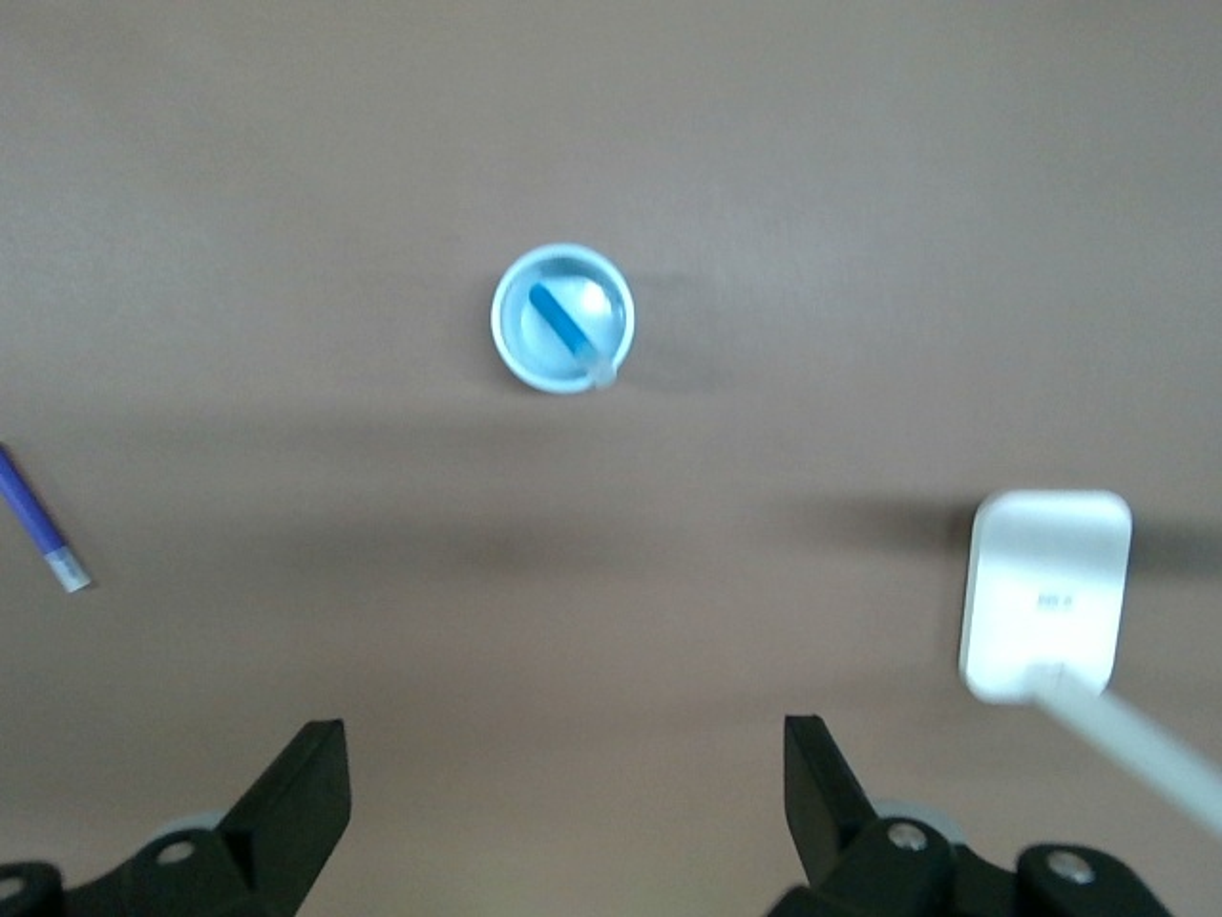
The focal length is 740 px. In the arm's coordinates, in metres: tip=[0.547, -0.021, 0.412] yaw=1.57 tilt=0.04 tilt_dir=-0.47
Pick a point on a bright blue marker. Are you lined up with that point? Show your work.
Bright blue marker: pixel (600, 371)
Going straight down, the gripper lands at: (606, 455)
Gap right in the picture ≈ 0.000 m
Gap up in the picture ≈ 0.069 m
Picture right, in the arm's axes = (cos(yaw), sin(yaw)) = (cos(1.57), sin(1.57)) = (0.001, 1.000)
Picture up, in the arm's axes = (-sin(yaw), cos(yaw)) = (-1.000, 0.001)
Move = gap right · picture right + gap up · picture up = 0.000 · (0.001, 1.000) + 0.069 · (-1.000, 0.001) = (-0.069, 0.000) m
Target = tip + move = (0.547, -0.021) + (-0.069, 0.000) = (0.478, -0.021) m
Distance to move = √((-0.069)² + 0.000²) = 0.069 m
Lined up (within 0.02 m)? 0.069 ≥ 0.02, so no
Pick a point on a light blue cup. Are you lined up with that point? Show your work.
Light blue cup: pixel (562, 304)
Going straight down, the gripper lands at: (606, 455)
Gap right in the picture ≈ -0.030 m
Gap up in the picture ≈ 0.115 m
Picture right, in the arm's axes = (cos(yaw), sin(yaw)) = (cos(1.57), sin(1.57)) = (0.001, 1.000)
Picture up, in the arm's axes = (-sin(yaw), cos(yaw)) = (-1.000, 0.001)
Move = gap right · picture right + gap up · picture up = -0.030 · (0.001, 1.000) + 0.115 · (-1.000, 0.001) = (-0.115, -0.030) m
Target = tip + move = (0.547, -0.021) + (-0.115, -0.030) = (0.432, -0.051) m
Distance to move = √((-0.115)² + (-0.030)²) = 0.119 m
Lined up (within 0.02 m)? 0.119 ≥ 0.02, so no
